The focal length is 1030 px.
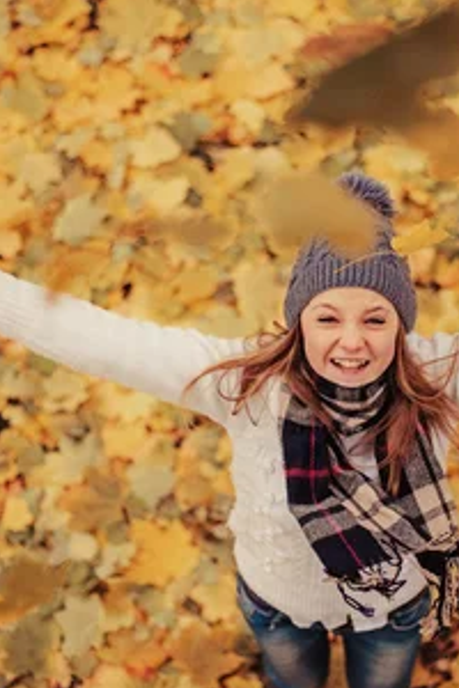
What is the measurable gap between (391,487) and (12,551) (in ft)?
4.38

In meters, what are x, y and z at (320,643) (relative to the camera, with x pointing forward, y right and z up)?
(2.26, 0.20, -0.66)

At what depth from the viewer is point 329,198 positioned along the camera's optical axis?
286 cm

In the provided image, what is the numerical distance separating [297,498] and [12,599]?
1.25 metres

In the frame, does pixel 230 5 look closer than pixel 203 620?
No

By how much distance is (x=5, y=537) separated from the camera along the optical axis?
8.98 feet

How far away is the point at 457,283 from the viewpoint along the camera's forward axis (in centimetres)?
284

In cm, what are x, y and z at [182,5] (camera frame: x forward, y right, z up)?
(316, -14, 103)

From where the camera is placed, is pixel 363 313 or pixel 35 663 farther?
pixel 35 663

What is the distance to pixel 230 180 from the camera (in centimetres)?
299

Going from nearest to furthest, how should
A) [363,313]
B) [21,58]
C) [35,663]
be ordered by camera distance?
[363,313]
[35,663]
[21,58]

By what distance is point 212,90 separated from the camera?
3.07 m

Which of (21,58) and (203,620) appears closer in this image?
(203,620)

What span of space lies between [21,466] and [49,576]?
303 mm

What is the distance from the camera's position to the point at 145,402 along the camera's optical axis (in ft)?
9.19

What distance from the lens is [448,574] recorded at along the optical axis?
1880mm

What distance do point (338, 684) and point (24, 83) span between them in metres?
1.93

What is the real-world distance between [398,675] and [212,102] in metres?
1.71

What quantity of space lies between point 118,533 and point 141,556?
0.28ft

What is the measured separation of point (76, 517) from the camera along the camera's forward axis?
8.97 ft

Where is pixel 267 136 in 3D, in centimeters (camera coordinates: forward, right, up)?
(302, 11, 60)

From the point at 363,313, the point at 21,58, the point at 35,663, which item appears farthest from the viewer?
the point at 21,58

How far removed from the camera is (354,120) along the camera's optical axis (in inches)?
119
